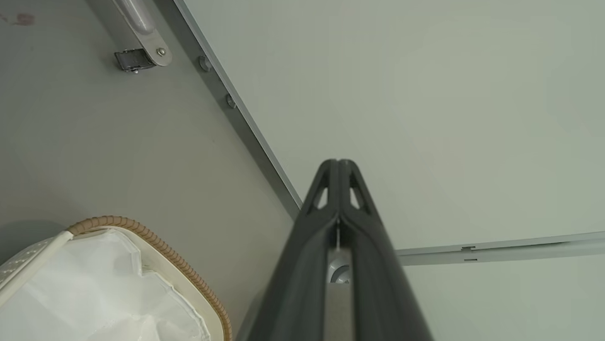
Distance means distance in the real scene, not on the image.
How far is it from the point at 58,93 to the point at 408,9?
1.806 ft

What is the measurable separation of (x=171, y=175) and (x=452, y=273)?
30.86 inches

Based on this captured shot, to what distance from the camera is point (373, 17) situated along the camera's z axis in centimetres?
50.5

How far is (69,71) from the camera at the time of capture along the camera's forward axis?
1.540ft

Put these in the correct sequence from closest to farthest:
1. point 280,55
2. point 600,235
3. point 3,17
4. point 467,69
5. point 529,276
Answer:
point 3,17 → point 467,69 → point 280,55 → point 600,235 → point 529,276

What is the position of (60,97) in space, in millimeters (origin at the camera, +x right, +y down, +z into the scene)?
(-348, -105, 455)

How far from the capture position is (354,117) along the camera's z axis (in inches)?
24.99

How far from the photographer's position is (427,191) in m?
0.705

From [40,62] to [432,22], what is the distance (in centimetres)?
59.5

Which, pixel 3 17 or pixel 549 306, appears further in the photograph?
pixel 549 306

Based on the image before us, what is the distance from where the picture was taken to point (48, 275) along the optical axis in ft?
1.166

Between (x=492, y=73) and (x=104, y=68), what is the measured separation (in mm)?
664

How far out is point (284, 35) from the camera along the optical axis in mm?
567

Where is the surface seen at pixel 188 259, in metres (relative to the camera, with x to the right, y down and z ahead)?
(-0.209, 0.163, 0.593)

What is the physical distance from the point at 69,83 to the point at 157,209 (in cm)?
23.8

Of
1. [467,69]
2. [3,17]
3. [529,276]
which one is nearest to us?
[3,17]

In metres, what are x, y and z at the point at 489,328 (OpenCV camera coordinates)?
(0.619, 0.525, 0.974)

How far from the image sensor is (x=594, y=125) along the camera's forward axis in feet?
1.638

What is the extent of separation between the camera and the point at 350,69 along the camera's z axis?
0.574m

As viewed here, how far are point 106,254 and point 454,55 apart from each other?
589 mm

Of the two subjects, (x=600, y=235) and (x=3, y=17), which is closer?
(x=3, y=17)

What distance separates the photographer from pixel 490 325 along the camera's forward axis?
0.966 m
